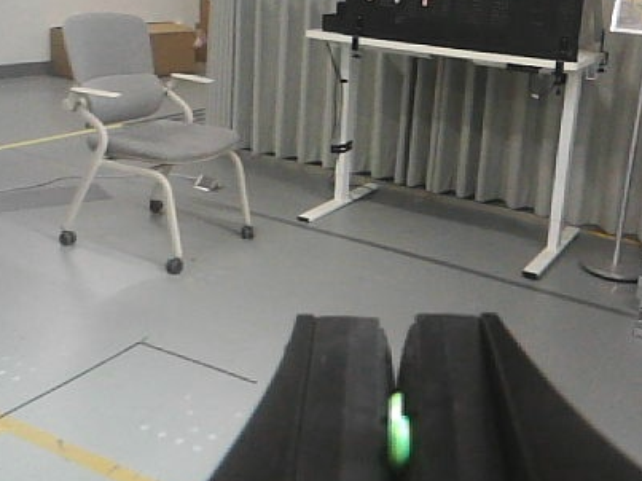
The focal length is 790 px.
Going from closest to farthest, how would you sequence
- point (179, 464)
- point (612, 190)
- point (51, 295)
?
1. point (179, 464)
2. point (51, 295)
3. point (612, 190)

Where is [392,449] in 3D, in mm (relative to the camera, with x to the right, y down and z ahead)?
(9, 24, 95)

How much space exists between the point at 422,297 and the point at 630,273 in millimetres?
877

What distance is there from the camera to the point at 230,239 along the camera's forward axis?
126.25 inches

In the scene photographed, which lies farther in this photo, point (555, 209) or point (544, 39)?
point (555, 209)

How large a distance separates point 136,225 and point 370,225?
96.9cm

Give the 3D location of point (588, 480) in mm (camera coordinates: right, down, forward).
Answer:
(27, 24, 81)

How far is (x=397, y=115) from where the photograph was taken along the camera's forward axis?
3.856 m

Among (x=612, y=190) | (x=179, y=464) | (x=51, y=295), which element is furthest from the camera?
(x=612, y=190)

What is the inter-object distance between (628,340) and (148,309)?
1.535 metres

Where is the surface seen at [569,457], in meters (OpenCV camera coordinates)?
(0.027, 0.023, 0.086)

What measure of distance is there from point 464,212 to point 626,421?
167.4 cm

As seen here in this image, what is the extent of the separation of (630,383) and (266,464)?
2.391 meters

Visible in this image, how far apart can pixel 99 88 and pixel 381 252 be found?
122.2 centimetres

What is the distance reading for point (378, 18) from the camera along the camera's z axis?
10.035 feet

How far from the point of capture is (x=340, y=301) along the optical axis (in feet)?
8.843

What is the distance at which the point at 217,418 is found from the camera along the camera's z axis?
2.044 m

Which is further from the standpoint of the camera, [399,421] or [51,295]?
[51,295]

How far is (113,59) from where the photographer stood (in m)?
3.027

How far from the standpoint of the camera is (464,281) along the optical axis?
290.9cm

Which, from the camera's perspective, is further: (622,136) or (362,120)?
(362,120)

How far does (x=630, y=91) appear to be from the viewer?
3.236 meters

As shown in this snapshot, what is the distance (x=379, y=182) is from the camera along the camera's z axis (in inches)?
157.30
